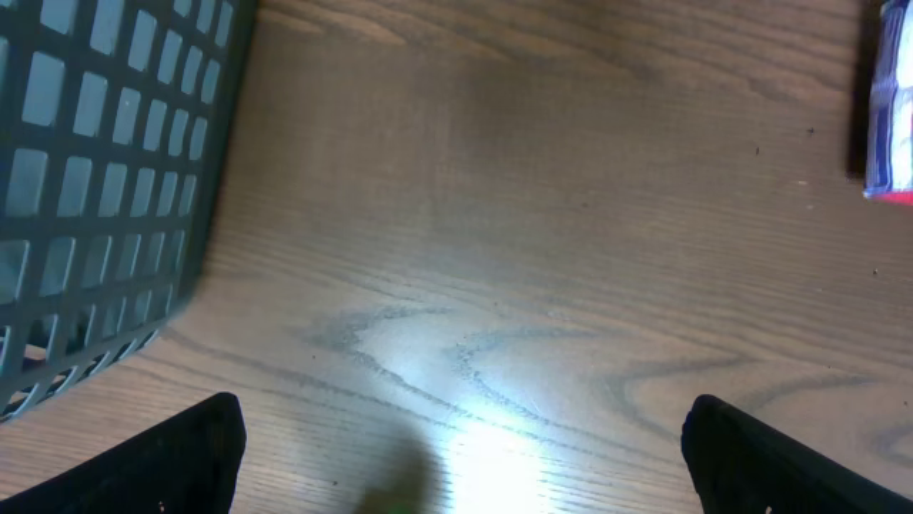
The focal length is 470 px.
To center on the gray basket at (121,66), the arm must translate left.
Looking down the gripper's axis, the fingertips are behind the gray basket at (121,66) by 15.6 cm.
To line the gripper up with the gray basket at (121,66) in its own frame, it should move 15.4 cm to the left and 5.9 cm up.
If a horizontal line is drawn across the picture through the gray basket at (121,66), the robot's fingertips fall below it.
